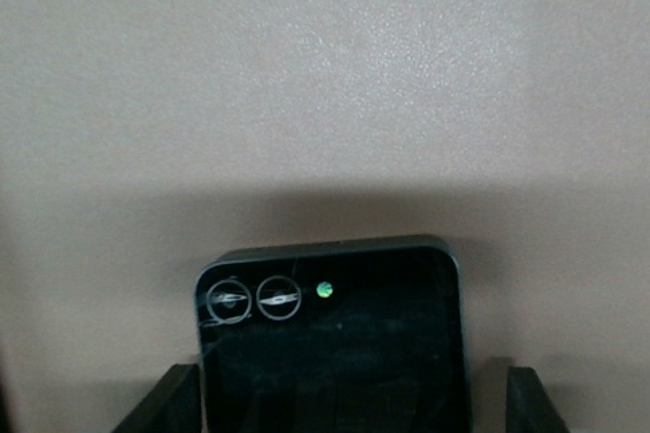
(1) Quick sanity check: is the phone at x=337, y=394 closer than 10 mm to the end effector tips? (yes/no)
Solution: No
